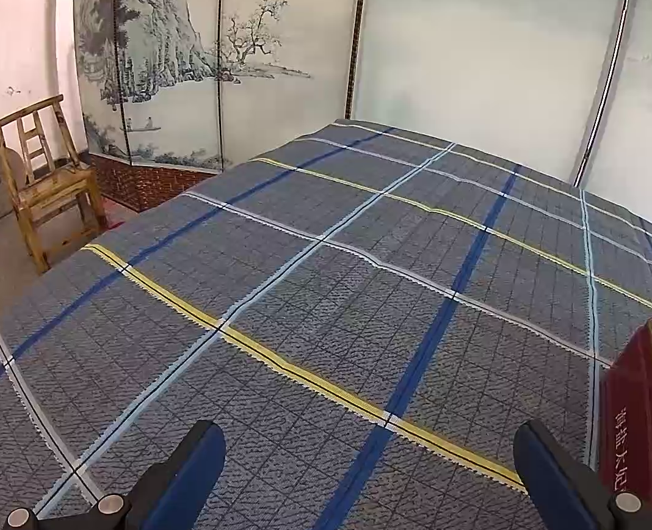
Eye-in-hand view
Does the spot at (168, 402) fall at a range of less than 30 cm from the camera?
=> Yes.
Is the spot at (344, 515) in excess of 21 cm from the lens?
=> No.
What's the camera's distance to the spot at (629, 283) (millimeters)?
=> ~266 mm.
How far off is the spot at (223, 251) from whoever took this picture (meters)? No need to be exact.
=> ~0.27 m.
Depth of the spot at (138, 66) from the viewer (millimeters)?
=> ~1108 mm.
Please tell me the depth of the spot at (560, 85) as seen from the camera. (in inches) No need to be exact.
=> ~21 in.
